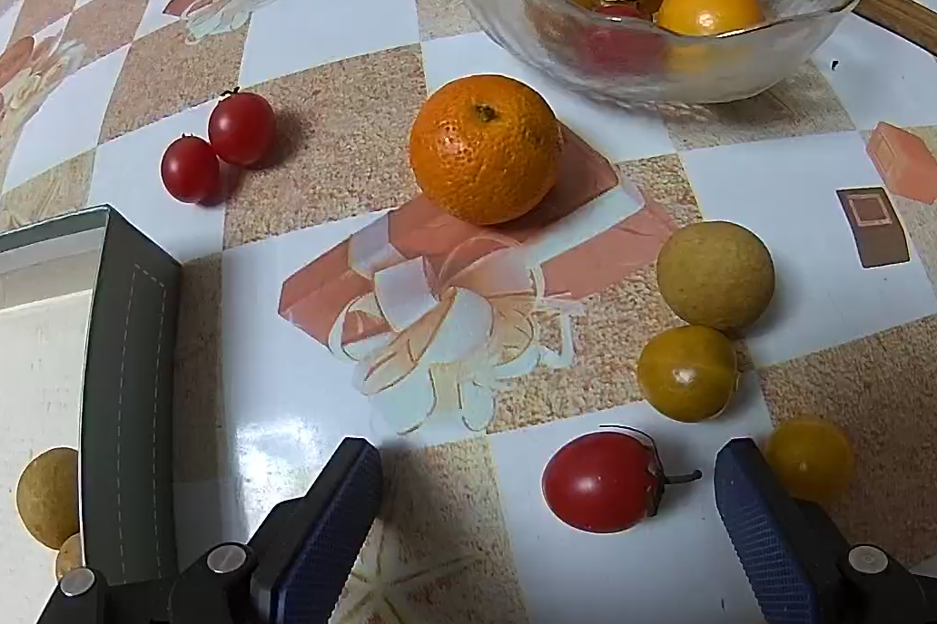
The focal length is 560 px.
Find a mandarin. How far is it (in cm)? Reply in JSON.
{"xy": [485, 149], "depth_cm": 11.9}
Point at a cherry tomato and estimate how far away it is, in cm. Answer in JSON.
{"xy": [598, 481], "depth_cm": 10.3}
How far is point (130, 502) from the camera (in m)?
0.10
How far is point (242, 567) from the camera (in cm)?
6.7
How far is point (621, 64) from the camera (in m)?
0.12
